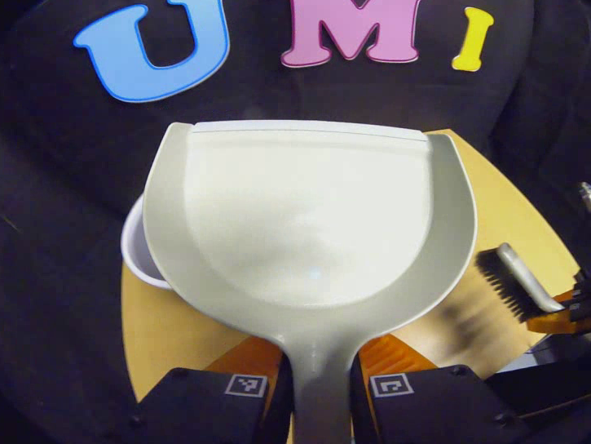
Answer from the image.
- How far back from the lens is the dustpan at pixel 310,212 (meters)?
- 0.156 meters
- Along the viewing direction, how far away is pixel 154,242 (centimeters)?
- 12.2 centimeters
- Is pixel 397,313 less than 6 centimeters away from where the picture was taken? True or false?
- false
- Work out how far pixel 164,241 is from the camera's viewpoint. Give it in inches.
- 5.1 inches
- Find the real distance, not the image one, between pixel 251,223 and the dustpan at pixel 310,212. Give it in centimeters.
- 3.6 centimeters
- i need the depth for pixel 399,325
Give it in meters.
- 0.108 meters
